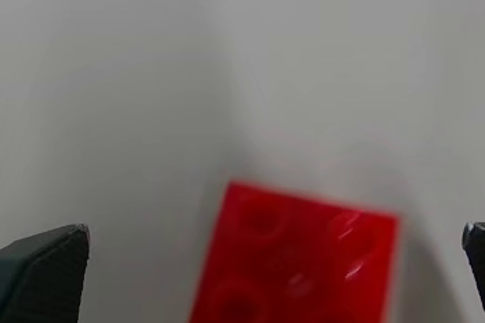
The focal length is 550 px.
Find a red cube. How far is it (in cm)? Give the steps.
Position in the image: (296, 289)
Opposite edges: (201, 274), (386, 313)
Apparent size = √((386 − 201)² + (313 − 274)²) = 189 px
True size ≈ 3.1 cm
Distance from the camera = focal length × true size ÷ apparent size = 550 × 3.1 ÷ 189 = 9.0 cm
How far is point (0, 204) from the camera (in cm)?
12.6
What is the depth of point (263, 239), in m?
0.093
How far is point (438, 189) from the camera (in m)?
0.117
